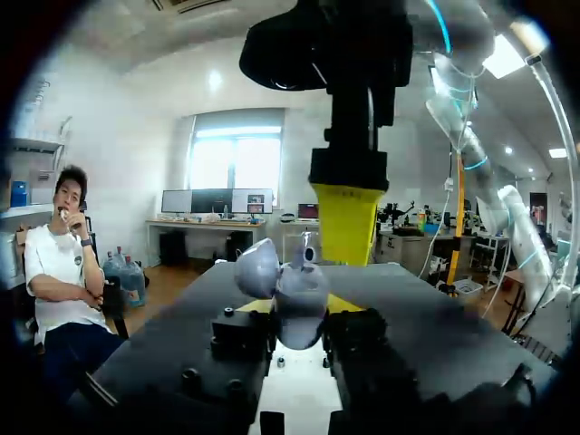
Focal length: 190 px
how far is it the open earbud case at (283, 288) to pixel (227, 85)
Give it in feet. A rough figure will do. Answer: 9 ft
Work out how far pixel (296, 164) is from the camera's viewpoint. Give it in feet. A rough figure will do. Answer: 9 ft
Estimate the distance that separates pixel (296, 164) and pixel (316, 121). Give it in feet. A rough figure will do. Answer: 3 ft
